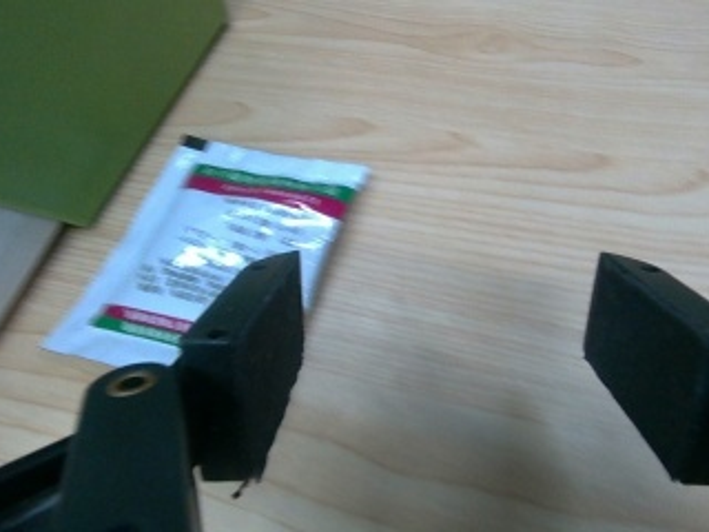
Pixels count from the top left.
Prompt: how far away is the spot at pixel (535,318) from the camera in this shot
Round it. Use a full sentence.
Response: The camera sees the spot at pixel (535,318) at a depth of 13 cm.

Prompt: which of the spot at pixel (599,395) and the packet seen at (218,251) does the camera see from farther away
Use a full sentence.
Response: In this photo, of the spot at pixel (599,395) and the packet seen at (218,251), the more distant one is the packet seen at (218,251).

Prompt: is the spot at pixel (668,395) nearer to camera compared to the green lid seen at (52,94)
Answer yes or no.
Response: Yes.

Prompt: What is the depth separation between the spot at pixel (253,258) and the spot at pixel (342,47), the farther of the two? Round it. Use a full sentence.
Response: The difference in camera distance, the spot at pixel (342,47) minus the spot at pixel (253,258), is 6 cm.

